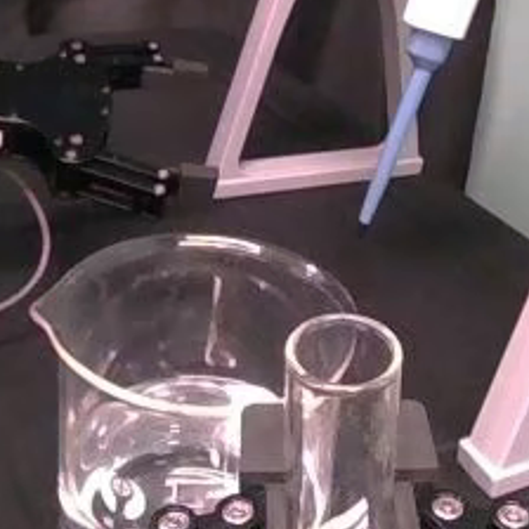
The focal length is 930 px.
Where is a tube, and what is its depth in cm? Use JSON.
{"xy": [341, 355], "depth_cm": 14.3}
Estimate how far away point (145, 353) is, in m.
0.318
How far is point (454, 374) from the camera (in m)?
0.471
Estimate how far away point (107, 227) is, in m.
0.556
